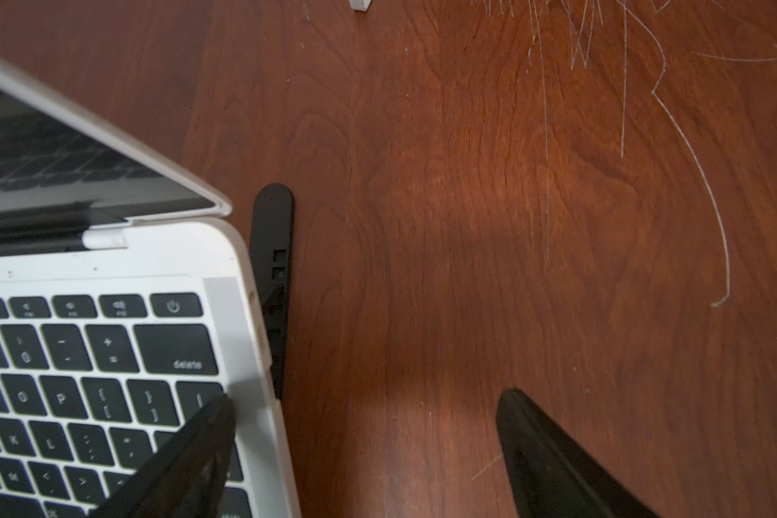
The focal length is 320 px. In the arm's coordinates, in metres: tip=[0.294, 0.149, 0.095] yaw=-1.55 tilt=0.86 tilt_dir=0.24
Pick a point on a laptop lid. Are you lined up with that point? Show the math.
Laptop lid: pixel (33, 167)
Where the gripper would land if lowered straight down: (410, 388)
Offset right in the picture ≈ -0.069 m
Offset up in the picture ≈ 0.052 m
Picture right, in the arm's axes = (cos(yaw), sin(yaw)) = (cos(-1.55), sin(-1.55)) = (0.021, -1.000)
Picture up, in the arm's axes = (-sin(yaw), cos(yaw)) = (1.000, 0.021)
Move = offset right * picture right + offset up * picture up = -0.069 * (0.021, -1.000) + 0.052 * (1.000, 0.021) = (0.051, 0.070) m
Goal = tip + move = (0.294, 0.149) + (0.051, 0.070) = (0.345, 0.219) m
Length of the move = sqrt(0.051^2 + 0.070^2) = 0.087 m
Lined up (within 0.02 m)? 0.087 >= 0.02, so no
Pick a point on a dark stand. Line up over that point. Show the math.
Dark stand: pixel (273, 205)
Where the gripper would land if lowered straight down: (410, 388)
Offset right in the picture ≈ -0.092 m
Offset up in the picture ≈ 0.108 m
Picture right, in the arm's axes = (cos(yaw), sin(yaw)) = (cos(-1.55), sin(-1.55)) = (0.021, -1.000)
Picture up, in the arm's axes = (-sin(yaw), cos(yaw)) = (1.000, 0.021)
Move = offset right * picture right + offset up * picture up = -0.092 * (0.021, -1.000) + 0.108 * (1.000, 0.021) = (0.106, 0.094) m
Goal = tip + move = (0.294, 0.149) + (0.106, 0.094) = (0.400, 0.243) m
Length of the move = sqrt(0.106^2 + 0.094^2) = 0.142 m
Lined up already (within 0.02 m)? 0.142 >= 0.02, so no
